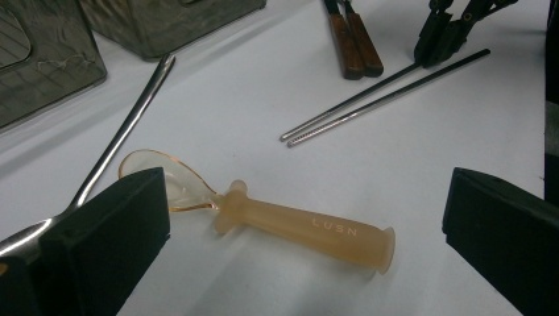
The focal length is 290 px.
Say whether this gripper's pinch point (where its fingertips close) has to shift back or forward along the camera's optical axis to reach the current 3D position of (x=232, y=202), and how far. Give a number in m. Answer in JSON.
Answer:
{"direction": "forward", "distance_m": 0.022}

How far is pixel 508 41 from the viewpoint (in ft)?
1.01

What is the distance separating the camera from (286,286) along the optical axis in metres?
0.12

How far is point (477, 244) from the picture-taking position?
7.1 centimetres

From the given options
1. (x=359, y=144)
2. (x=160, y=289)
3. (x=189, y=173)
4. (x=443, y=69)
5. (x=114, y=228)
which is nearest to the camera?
(x=114, y=228)

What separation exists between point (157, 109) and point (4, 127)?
0.264 feet

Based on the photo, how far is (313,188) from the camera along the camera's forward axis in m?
0.16

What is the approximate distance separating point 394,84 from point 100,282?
0.23 m

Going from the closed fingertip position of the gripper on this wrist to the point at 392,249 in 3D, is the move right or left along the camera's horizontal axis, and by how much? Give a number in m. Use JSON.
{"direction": "right", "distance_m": 0.044}

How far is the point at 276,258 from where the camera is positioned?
13.2 centimetres

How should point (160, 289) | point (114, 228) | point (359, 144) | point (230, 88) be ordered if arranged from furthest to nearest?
point (230, 88)
point (359, 144)
point (160, 289)
point (114, 228)

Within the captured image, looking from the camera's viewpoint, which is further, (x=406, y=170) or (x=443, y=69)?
(x=443, y=69)

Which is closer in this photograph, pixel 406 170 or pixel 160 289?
pixel 160 289

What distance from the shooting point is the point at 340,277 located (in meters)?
0.13

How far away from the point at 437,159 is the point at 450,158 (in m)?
0.01

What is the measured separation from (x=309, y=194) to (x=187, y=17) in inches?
6.48

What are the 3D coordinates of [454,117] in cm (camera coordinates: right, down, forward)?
(13.1, -3.0, 21.3)

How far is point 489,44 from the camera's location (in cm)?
29.7

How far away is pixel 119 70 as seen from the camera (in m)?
0.20

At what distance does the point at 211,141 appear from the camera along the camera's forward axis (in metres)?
0.17

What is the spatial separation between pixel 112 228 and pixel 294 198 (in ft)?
0.33

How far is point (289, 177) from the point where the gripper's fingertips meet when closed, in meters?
0.05

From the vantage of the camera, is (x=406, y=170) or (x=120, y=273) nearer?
(x=120, y=273)

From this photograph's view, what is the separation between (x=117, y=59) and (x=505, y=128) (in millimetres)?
294

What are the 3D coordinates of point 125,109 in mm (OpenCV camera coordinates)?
(-97, -31, 180)

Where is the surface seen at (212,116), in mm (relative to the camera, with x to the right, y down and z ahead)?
(-43, -27, 185)

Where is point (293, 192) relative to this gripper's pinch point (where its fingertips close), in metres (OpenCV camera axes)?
(-0.002, 0.011, 0.042)
